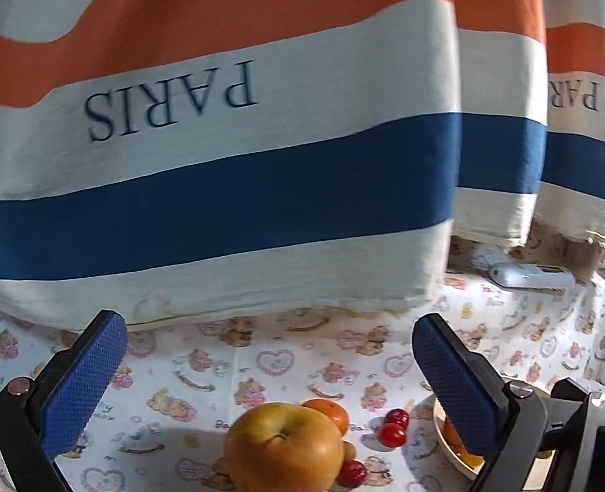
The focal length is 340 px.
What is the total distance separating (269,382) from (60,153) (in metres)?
0.27

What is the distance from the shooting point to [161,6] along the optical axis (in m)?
0.17

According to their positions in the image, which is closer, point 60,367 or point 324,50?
point 60,367

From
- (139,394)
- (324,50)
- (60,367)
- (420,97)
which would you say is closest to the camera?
(60,367)

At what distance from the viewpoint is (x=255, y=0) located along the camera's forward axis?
190 millimetres

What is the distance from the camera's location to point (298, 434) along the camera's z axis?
0.20 meters

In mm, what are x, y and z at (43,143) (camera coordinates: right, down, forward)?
(-175, -67, 174)

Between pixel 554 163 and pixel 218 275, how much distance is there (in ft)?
1.30

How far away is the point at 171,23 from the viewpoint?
0.592 feet

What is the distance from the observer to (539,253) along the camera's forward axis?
45.9 centimetres

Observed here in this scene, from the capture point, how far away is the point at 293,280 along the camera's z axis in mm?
225

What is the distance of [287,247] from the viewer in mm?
222

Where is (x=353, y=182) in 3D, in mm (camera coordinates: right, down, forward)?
(31, -38, 202)

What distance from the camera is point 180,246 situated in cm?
21.4

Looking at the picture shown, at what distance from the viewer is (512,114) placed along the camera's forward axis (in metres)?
0.23

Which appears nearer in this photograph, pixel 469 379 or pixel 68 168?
pixel 469 379

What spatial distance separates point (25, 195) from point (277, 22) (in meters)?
0.22

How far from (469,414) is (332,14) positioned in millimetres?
229

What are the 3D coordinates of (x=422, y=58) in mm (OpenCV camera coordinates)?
(73, -106, 168)

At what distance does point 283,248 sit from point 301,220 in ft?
0.07

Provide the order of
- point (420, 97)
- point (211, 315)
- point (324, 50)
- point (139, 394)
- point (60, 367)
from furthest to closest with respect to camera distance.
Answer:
point (139, 394)
point (211, 315)
point (324, 50)
point (420, 97)
point (60, 367)

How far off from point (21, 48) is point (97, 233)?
0.592 ft

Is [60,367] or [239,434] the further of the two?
[239,434]
